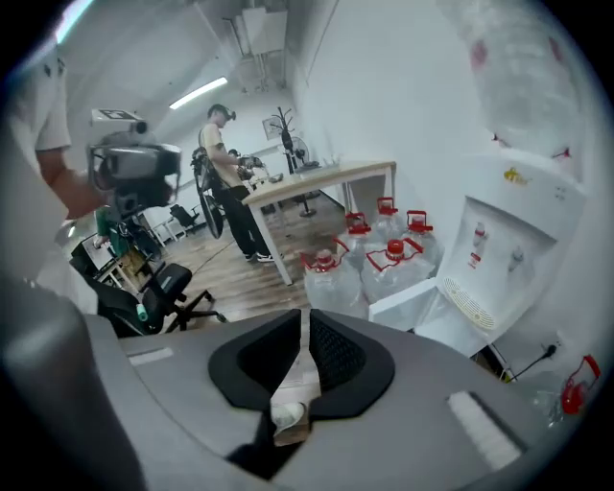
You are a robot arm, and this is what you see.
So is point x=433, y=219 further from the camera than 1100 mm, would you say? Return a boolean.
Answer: false
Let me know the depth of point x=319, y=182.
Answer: 823 mm
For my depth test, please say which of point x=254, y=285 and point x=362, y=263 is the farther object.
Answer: point x=254, y=285
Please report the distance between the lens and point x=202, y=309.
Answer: 1095 mm
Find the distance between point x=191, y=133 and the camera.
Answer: 2792 mm
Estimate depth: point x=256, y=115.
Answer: 3055 mm
